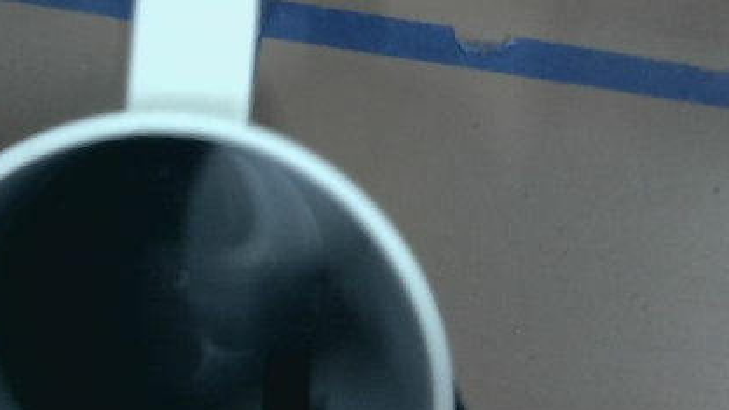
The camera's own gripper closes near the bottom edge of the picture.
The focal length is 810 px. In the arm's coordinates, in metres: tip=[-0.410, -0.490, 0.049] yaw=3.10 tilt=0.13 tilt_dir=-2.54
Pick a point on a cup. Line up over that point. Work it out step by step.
Cup: pixel (88, 307)
Spot straight below the gripper: (355, 405)
Offset right in the image: about -0.058 m
Offset up in the image: about 0.011 m
Image right, in the arm's axes = (cos(yaw), sin(yaw)) = (cos(3.10), sin(3.10)) = (-0.999, 0.042)
Image up, in the arm's axes = (-sin(yaw), cos(yaw)) = (-0.042, -0.999)
Move = offset right * image right + offset up * image up = -0.058 * (-0.999, 0.042) + 0.011 * (-0.042, -0.999) = (0.057, -0.013) m
Target = tip + move = (-0.410, -0.490) + (0.057, -0.013) = (-0.353, -0.503) m
Distance to move = sqrt(0.057^2 + (-0.013)^2) = 0.058 m
Lined up to begin with (within 0.02 m)? 0.058 >= 0.02, so no
